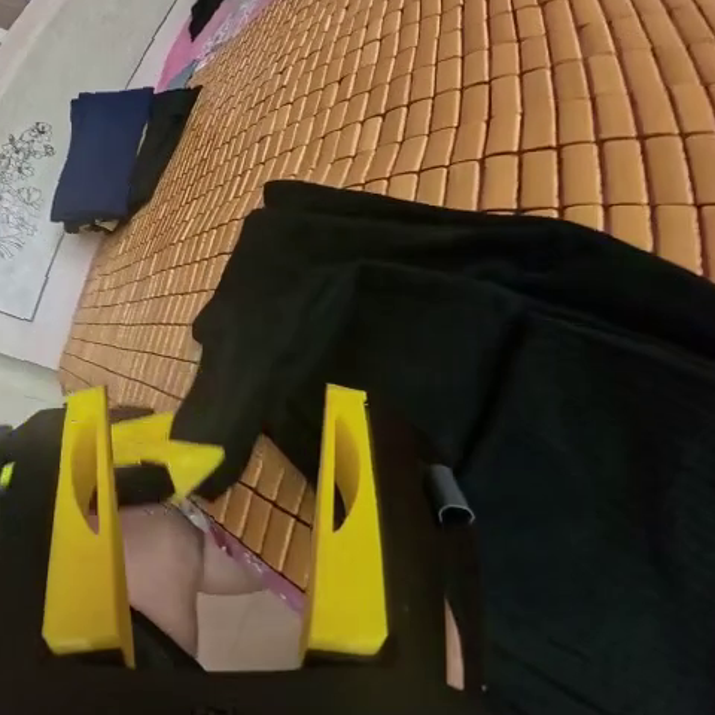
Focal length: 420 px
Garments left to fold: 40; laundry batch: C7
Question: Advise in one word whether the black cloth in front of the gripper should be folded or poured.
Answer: Folded

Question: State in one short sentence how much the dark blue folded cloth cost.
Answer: The photo can't tell me what the dark blue folded cloth cost.

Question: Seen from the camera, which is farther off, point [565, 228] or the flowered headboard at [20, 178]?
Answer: the flowered headboard at [20, 178]

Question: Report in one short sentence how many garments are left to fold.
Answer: There are 40 garments left to fold.

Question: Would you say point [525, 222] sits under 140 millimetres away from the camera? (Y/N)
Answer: N

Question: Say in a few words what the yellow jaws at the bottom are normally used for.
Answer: Gripping and picking up objects

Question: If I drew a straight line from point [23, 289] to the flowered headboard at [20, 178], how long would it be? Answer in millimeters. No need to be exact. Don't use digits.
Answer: three hundred seventeen millimetres

